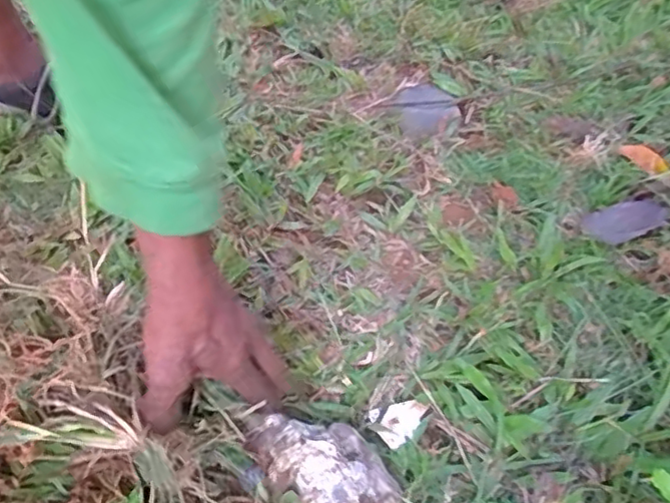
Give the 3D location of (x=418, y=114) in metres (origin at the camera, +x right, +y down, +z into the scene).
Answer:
(0.089, -0.147, 0.687)

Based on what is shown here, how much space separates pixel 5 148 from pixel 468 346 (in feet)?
1.642

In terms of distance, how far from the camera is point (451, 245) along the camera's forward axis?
599 millimetres

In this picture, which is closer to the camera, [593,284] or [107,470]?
[107,470]

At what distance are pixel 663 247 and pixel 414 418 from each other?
0.273 meters

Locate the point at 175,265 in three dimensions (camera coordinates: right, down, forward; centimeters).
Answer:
(-9.5, 0.8, 37.3)

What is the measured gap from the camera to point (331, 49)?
75.2 cm

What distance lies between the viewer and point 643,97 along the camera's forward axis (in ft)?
2.306

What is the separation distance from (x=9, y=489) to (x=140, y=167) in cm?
22.7

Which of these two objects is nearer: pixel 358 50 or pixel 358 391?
pixel 358 391

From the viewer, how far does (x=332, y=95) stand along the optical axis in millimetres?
712

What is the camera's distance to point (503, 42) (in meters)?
0.747

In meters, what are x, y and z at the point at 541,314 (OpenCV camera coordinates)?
(0.180, 0.055, 0.566)

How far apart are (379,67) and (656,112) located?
0.301 meters

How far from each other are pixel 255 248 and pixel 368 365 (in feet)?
0.539

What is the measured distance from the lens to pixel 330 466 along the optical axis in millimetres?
448

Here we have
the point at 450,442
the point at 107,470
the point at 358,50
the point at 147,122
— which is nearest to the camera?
the point at 147,122

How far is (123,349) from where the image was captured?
0.423 metres

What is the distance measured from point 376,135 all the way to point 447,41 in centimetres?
17.1

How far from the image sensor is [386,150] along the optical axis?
2.192ft

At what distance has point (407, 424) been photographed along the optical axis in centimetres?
51.6

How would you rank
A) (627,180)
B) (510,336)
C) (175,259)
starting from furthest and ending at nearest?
1. (627,180)
2. (510,336)
3. (175,259)

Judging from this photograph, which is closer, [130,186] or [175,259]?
[130,186]
